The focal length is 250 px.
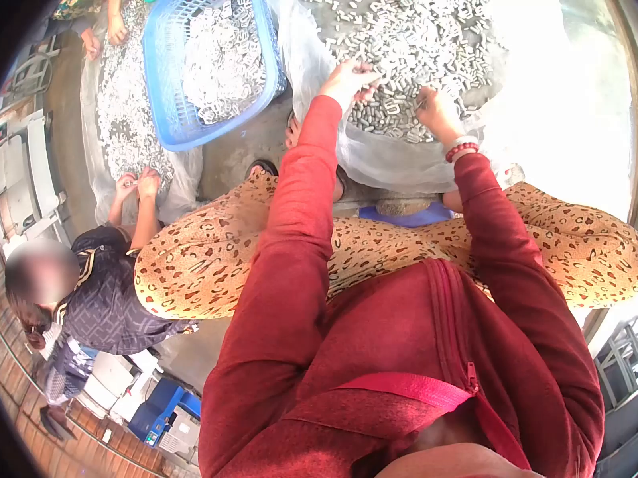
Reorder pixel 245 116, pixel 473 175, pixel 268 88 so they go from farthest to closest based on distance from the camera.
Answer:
pixel 245 116 → pixel 268 88 → pixel 473 175

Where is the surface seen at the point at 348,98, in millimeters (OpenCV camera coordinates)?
(40, -217, 332)

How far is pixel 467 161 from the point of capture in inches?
11.48

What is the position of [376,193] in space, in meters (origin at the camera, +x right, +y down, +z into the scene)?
(0.131, -0.104, 0.547)

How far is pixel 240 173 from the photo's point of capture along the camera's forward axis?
2.078 feet

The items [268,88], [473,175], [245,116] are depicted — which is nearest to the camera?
[473,175]

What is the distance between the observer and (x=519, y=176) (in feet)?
1.336

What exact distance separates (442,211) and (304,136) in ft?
1.161

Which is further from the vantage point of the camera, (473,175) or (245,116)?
(245,116)

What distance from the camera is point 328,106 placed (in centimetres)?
29.9

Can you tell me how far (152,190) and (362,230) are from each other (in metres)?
0.645

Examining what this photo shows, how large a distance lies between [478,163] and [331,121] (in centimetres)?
21.6

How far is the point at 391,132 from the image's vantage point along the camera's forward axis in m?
0.446

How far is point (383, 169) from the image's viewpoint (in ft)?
1.439

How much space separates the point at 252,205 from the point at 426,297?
0.935 feet

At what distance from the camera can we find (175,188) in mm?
641

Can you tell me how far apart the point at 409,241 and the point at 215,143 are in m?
0.561

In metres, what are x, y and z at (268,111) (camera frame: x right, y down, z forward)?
(-0.125, -0.300, 0.515)

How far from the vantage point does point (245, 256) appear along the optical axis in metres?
0.317

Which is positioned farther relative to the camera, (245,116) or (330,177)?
(245,116)

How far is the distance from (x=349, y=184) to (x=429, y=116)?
0.845 feet

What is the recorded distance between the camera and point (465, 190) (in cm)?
29.9

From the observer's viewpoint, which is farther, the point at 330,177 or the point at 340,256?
the point at 340,256
